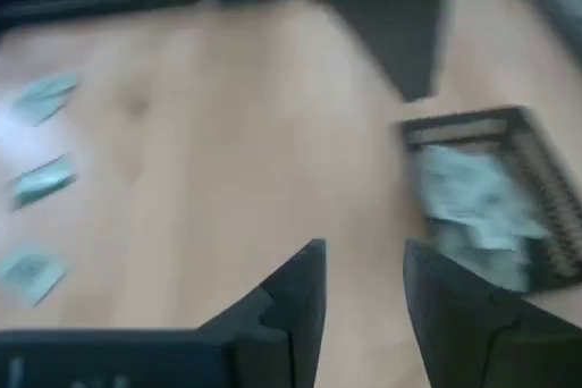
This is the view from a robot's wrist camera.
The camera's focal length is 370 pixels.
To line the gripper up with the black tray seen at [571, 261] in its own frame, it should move 6.5in to the right and 3.0in down.
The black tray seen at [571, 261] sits 9.0in from the gripper's fingertips.
